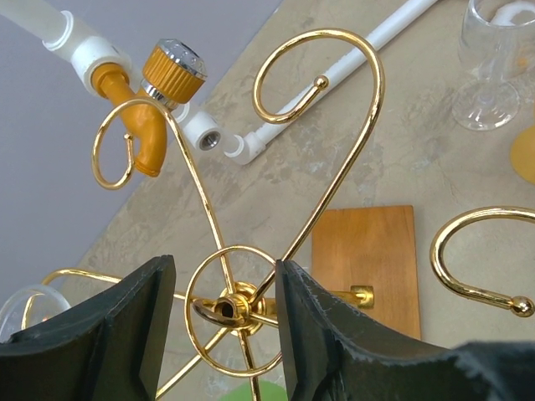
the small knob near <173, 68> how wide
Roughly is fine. roughly 37 millimeters
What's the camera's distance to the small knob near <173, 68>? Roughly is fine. roughly 226 millimeters
